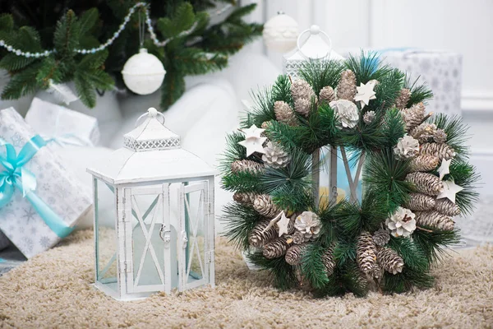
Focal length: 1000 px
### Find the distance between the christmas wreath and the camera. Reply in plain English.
I'd say 1.49 metres.

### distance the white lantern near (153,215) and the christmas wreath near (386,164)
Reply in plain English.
About 0.36 metres, straight-line.

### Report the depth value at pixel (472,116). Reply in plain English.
That's 2.52 metres.

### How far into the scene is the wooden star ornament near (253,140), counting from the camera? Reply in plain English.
It's roughly 1.51 metres from the lens.

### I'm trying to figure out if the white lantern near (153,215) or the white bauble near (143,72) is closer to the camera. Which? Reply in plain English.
Closer: the white lantern

